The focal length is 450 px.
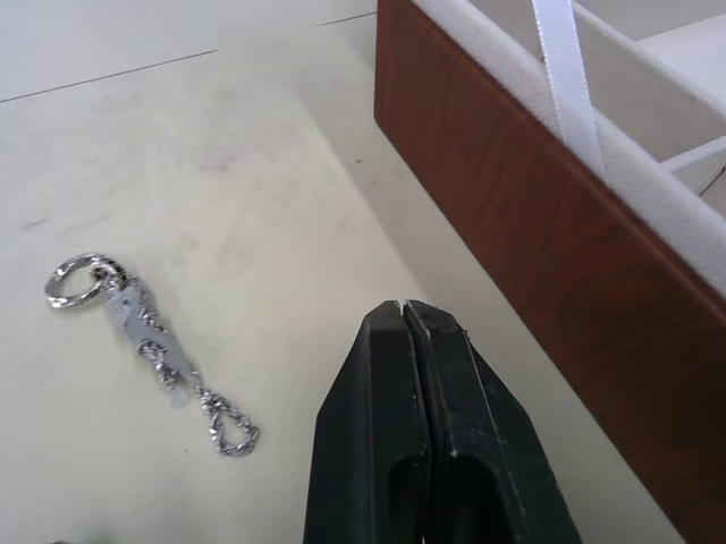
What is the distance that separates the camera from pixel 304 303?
0.129 meters

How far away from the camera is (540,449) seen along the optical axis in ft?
0.199

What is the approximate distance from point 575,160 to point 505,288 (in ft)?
0.158

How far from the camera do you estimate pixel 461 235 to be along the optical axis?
14.3 cm

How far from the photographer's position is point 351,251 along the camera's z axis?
139 millimetres

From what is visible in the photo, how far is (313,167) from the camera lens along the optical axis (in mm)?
160

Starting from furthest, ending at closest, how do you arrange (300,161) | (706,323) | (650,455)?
(300,161) → (650,455) → (706,323)

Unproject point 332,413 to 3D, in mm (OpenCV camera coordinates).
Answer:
(-4, 21, 65)

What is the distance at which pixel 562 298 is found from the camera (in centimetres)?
10.7

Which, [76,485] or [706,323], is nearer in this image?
[706,323]

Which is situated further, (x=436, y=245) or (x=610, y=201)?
(x=436, y=245)

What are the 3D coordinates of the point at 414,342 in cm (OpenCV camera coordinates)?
(0.9, 1.2, 7.6)

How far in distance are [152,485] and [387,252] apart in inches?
3.44

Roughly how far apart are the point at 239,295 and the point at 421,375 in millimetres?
77

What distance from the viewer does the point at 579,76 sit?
0.284 feet

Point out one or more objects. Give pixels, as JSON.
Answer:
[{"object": "chains", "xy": [153, 353]}]

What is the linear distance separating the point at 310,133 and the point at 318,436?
0.132 m

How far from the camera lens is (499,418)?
6.4cm
